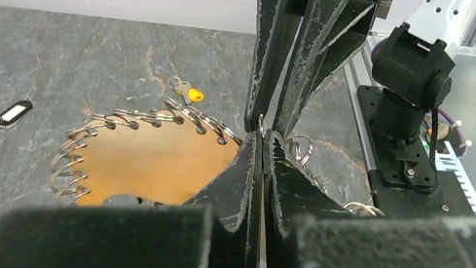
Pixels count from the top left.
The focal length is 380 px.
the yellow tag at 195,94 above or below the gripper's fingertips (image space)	Above.
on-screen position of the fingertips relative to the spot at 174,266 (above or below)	Above.
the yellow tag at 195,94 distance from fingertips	42.0 cm.
